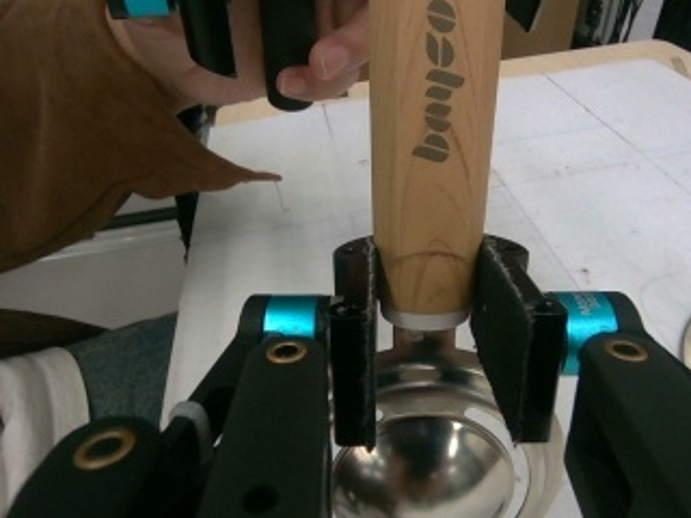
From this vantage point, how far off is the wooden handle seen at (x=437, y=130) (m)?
~0.081 meters.
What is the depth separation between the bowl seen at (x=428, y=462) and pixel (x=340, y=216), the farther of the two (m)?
~0.264 meters.
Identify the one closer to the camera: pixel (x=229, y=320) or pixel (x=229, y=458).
Pixel (x=229, y=458).
